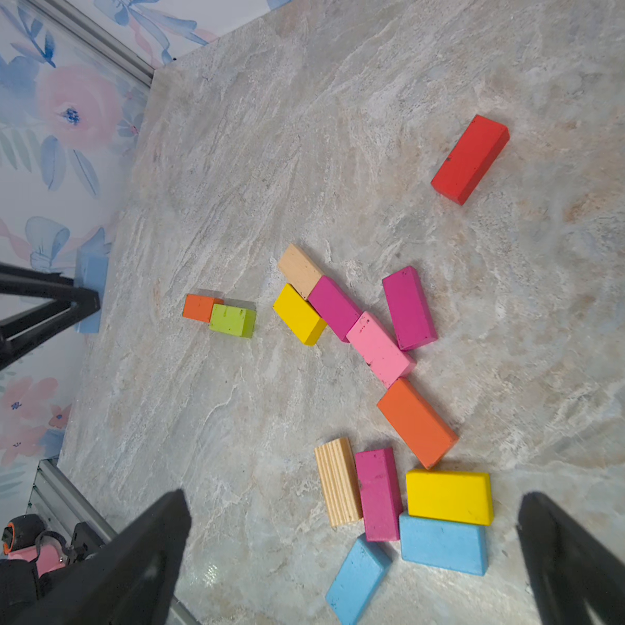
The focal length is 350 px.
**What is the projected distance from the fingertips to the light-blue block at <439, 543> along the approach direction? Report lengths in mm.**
Approximately 89 mm.

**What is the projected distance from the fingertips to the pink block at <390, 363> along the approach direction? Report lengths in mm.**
Approximately 178 mm.

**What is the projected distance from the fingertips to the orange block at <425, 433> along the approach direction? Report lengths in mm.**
Approximately 135 mm.

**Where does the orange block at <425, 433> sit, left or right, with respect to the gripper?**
Right.

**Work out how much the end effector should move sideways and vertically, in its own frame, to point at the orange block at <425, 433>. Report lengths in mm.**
47 mm right and 105 mm down.

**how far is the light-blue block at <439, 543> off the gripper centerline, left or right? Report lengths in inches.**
2.1 in right.

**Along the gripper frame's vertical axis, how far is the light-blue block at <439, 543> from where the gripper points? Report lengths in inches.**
6.1 in down.

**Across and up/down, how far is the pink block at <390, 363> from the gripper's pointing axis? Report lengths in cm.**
2.3 cm right and 7.5 cm down.

